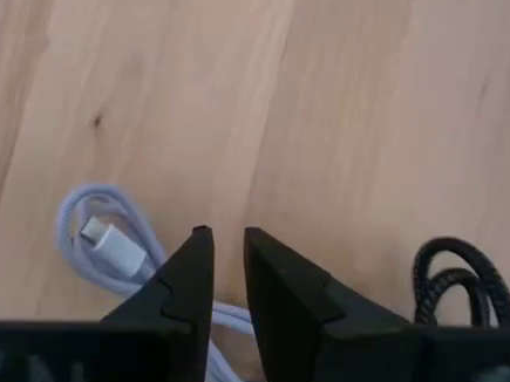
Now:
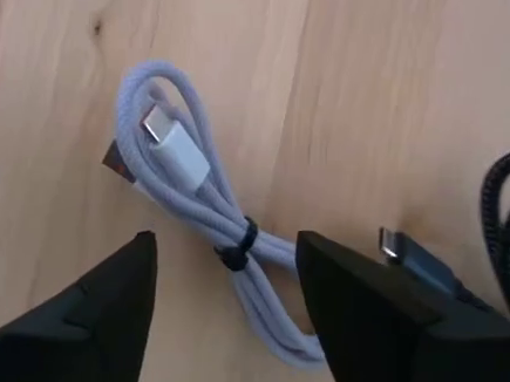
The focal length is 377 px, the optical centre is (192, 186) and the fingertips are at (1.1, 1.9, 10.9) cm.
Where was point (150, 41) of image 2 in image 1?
[139, 134]
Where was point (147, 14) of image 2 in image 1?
[137, 112]
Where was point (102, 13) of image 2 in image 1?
[102, 110]
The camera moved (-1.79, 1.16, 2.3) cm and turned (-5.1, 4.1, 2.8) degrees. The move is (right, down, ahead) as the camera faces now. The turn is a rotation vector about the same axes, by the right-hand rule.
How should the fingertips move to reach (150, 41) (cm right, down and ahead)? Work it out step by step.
Match in image 1: (139, 134)
Lens distortion: small
Corrected for the turn = (139, 134) rotated by (5.1, -4.1, -2.8) degrees = (107, 102)
Disparity in y = 102 - 41 = 61 px
Pixels from centre = 102 - 186 = -84 px
Depth = (focal length · move down - pixels from centre · move ahead) / disparity = (377 · 1.16 - (-84) · 2.3) / 61 = (437.32 - (-193.2)) / 61 = 630.52 / 61 = 10.3 cm
Right of the camera = (x - centre x) · depth / focal length = (150 - 192) · 10.3 / 377 = -1.1 cm
Down from the camera = (y - centre y) · depth / focal length = (41 - 186) · 10.3 / 377 = -4.0 cm
From the fingertips = (right, down, depth) - fingertips = (-1.1, -4.0, 10.3) - (1.1, 1.9, 10.9) = (-2.2, -5.9, -0.6) cm
Is that point where the fingertips would close? no
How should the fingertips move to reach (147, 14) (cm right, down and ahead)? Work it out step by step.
Match in image 1: (137, 112)
Lens distortion: small
Corrected for the turn = (137, 112) rotated by (5.1, -4.1, -2.8) degrees = (103, 79)
Disparity in y = 79 - 14 = 65 px
Pixels from centre = 79 - 186 = -107 px
Depth = (focal length · move down - pixels from centre · move ahead) / disparity = (377 · 1.16 - (-107) · 2.3) / 65 = (437.32 - (-246.1)) / 65 = 683.42 / 65 = 10.5 cm
Right of the camera = (x - centre x) · depth / focal length = (147 - 192) · 10.5 / 377 = -1.3 cm
Down from the camera = (y - centre y) · depth / focal length = (14 - 186) · 10.5 / 377 = -4.8 cm
From the fingertips = (right, down, depth) - fingertips = (-1.3, -4.8, 10.5) - (1.1, 1.9, 10.9) = (-2.4, -6.7, -0.4) cm
Is that point where the fingertips would close? no
